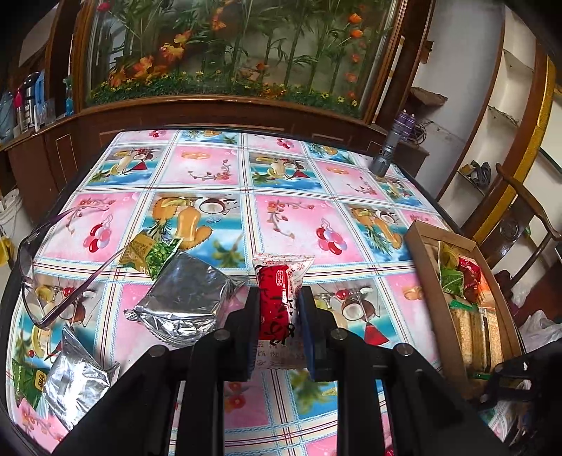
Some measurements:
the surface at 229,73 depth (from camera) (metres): 0.891
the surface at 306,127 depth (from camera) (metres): 1.160
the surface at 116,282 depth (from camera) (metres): 0.162
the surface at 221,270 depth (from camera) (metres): 0.204
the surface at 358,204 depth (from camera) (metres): 0.357
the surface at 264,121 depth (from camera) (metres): 1.074
